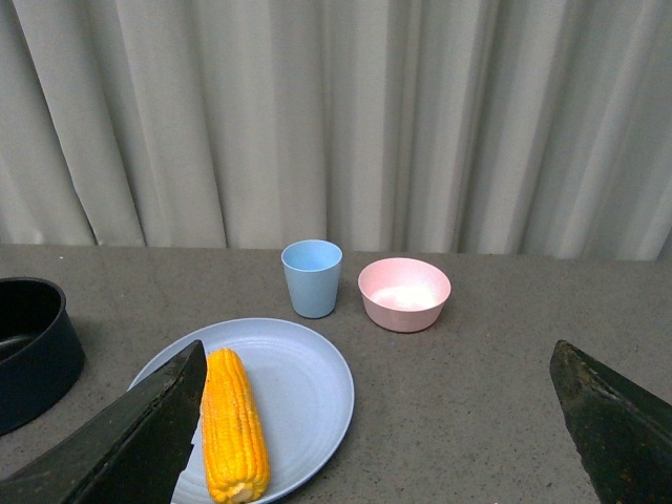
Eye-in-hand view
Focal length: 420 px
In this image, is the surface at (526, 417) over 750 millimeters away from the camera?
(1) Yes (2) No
(2)
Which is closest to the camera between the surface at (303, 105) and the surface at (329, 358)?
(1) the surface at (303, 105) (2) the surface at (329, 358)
(2)
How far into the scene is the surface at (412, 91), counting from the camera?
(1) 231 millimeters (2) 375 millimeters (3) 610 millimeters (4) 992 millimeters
(3)
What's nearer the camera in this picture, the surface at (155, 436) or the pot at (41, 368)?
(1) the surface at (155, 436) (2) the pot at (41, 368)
(1)
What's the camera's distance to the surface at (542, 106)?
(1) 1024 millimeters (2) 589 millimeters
(2)
